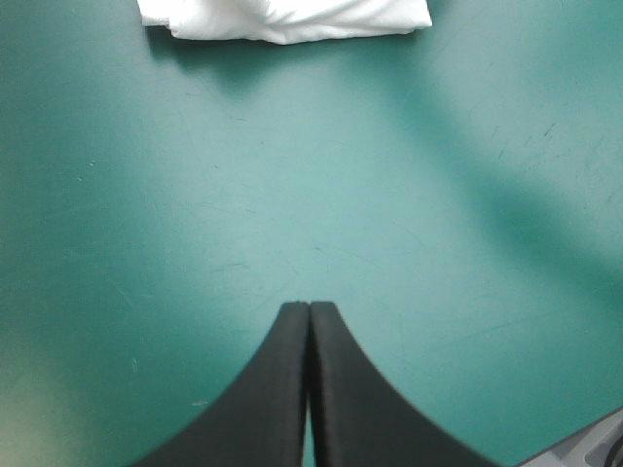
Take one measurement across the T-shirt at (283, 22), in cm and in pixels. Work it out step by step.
True size: about 23.8 cm
Edges: (142, 22), (431, 22)
Apparent size = 431 - 142 = 289 px
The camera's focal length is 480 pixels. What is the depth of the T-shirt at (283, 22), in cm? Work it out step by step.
Depth = focal length * true size / apparent size = 480 * 23.8 / 289 = 39.5 cm
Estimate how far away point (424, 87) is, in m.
0.42
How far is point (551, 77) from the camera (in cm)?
44.0
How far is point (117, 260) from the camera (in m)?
0.34
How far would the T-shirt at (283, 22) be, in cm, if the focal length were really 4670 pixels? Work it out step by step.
Depth = focal length * true size / apparent size = 4670 * 23.8 / 289 = 384.6 cm
